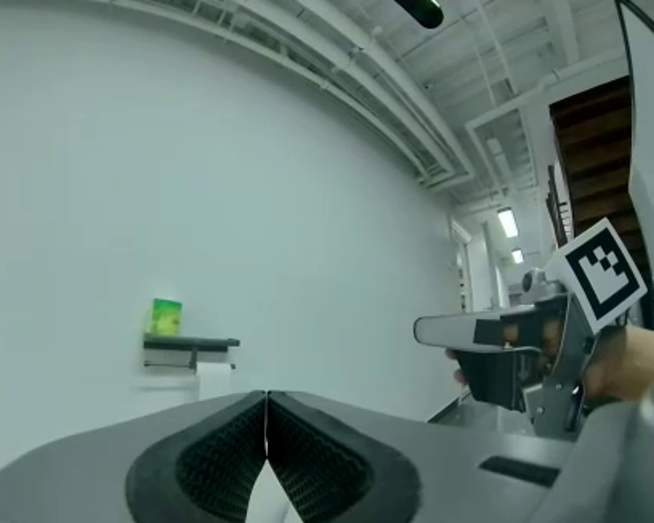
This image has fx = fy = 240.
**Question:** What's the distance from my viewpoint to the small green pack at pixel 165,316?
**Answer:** 561 mm

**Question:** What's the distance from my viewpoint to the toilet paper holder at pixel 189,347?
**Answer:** 624 mm

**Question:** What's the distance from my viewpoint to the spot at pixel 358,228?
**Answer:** 1476 mm

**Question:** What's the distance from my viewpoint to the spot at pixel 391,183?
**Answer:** 1984 mm

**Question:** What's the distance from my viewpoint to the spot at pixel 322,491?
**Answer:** 66 mm

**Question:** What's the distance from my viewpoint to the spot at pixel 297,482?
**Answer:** 77 mm

